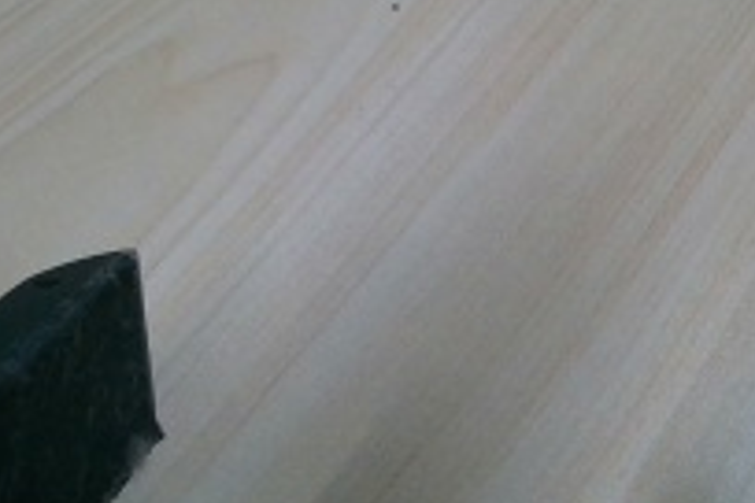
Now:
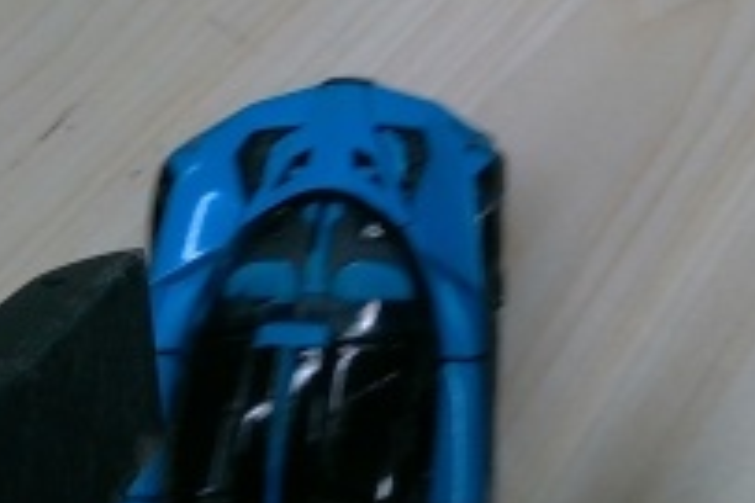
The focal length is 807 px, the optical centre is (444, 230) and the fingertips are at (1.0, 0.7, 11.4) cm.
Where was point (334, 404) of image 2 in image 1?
out of view
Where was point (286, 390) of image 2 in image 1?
out of view
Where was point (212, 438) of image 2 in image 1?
out of view
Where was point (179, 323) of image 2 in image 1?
out of view
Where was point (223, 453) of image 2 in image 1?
out of view
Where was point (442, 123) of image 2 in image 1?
out of view
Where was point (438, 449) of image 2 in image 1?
out of view
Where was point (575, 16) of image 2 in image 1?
[100, 80]
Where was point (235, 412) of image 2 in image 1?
out of view
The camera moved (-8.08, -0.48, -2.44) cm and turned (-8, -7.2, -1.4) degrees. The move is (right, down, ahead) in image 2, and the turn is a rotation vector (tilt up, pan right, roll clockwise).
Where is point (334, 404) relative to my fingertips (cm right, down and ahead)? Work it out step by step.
Match in image 1: out of view, so can't triangulate
Depth by eye ≈ 12.5 cm
Right of the camera = (x − centre x) × depth / focal length = (334 − 444) × 12.5 / 807 = -1.7 cm
Down from the camera = (y − centre y) × depth / focal length = (404 − 230) × 12.5 / 807 = 2.7 cm
Offset = (right, down, depth) − fingertips = (-1.7, 2.7, 12.5) − (1.0, 0.7, 11.4) = (-2.7, 2.0, 1.1) cm
Between the fingers? no
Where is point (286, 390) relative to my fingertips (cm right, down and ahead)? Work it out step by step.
Match in image 1: out of view, so can't triangulate
Depth by eye ≈ 12.6 cm
Right of the camera = (x − centre x) × depth / focal length = (286 − 444) × 12.6 / 807 = -2.5 cm
Down from the camera = (y − centre y) × depth / focal length = (390 − 230) × 12.6 / 807 = 2.5 cm
Offset = (right, down, depth) − fingertips = (-2.5, 2.5, 12.6) − (1.0, 0.7, 11.4) = (-3.5, 1.8, 1.2) cm
Between the fingers? no
